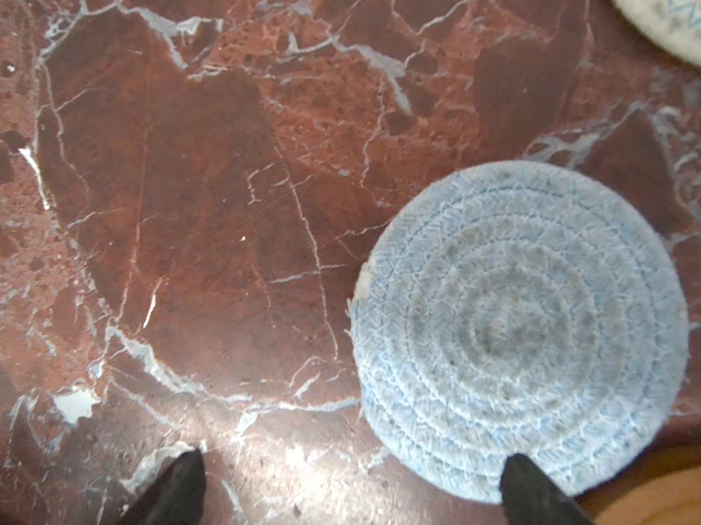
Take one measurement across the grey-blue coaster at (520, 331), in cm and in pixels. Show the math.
Real size ≈ 10.5 cm
Edges: (354, 347), (686, 312)
Size in pixels = √((686 - 354)² + (347 - 312)²) = 334 px
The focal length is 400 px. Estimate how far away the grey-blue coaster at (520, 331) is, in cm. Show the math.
Depth = focal length · real size / size in pixels = 400 · 10.5 / 334 = 12.6 cm
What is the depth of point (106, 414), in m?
0.164
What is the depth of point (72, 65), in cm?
16.1
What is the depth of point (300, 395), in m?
0.150
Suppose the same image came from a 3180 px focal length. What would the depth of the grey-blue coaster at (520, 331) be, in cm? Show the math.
Depth = focal length · real size / size in pixels = 3180 · 10.5 / 334 = 100.0 cm
